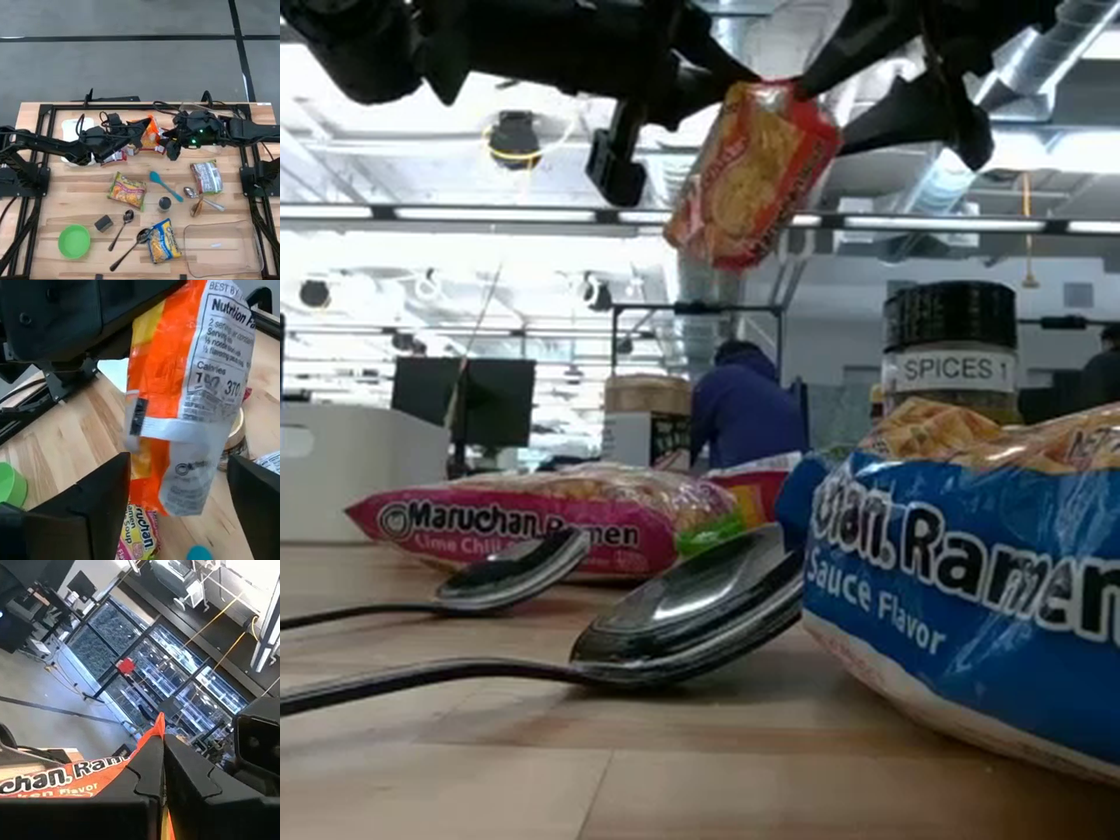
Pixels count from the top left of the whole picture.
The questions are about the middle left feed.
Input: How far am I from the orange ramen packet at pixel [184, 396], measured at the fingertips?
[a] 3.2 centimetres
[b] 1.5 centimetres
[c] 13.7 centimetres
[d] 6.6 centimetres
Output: [a]
